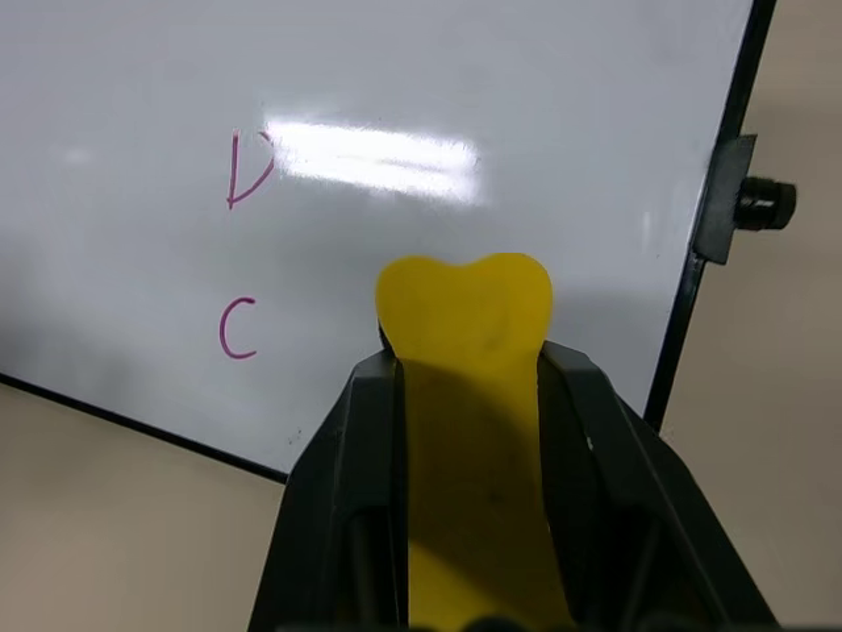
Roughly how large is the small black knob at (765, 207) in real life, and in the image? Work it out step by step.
Real size ≈ 1.3 cm
Edge pixels: (761, 229), (771, 179)
Size in pixels = √((771 - 761)² + (229 - 179)²) = 51 px
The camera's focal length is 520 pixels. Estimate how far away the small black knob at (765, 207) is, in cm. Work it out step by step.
Distance = focal length × real size / size in pixels = 520 × 1.3 / 51 = 13.3 cm
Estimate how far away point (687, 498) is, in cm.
6.5
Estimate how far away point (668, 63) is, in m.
0.14
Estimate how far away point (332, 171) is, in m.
0.18
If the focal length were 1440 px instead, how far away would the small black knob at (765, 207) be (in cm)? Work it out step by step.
Distance = focal length × real size / size in pixels = 1440 × 1.3 / 51 = 36.7 cm
